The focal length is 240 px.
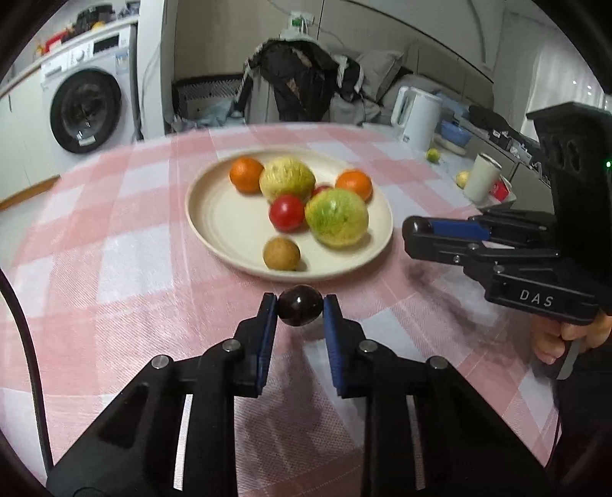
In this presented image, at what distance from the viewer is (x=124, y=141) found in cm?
94.3

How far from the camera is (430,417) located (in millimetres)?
48

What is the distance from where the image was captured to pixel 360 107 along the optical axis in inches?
42.39

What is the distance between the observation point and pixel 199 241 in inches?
7.82

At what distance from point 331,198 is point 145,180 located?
0.251 metres

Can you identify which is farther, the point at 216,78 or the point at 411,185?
the point at 216,78

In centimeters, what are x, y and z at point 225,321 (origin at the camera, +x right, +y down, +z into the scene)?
(-5.2, 5.6, 15.0)

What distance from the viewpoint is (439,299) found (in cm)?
18.0

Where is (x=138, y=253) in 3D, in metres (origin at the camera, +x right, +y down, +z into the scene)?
(-0.147, 0.012, 0.177)

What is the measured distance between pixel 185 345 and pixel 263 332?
8.1cm

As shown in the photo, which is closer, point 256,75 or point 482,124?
point 256,75

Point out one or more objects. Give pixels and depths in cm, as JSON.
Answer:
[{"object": "dark round fruit", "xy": [299, 310], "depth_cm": 12.1}]

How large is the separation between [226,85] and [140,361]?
73.50 inches

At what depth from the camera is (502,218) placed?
142 mm

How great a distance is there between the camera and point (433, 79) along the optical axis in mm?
1721

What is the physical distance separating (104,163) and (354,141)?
472mm

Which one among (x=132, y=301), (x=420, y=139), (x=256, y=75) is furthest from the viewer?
(x=256, y=75)

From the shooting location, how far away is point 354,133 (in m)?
0.462
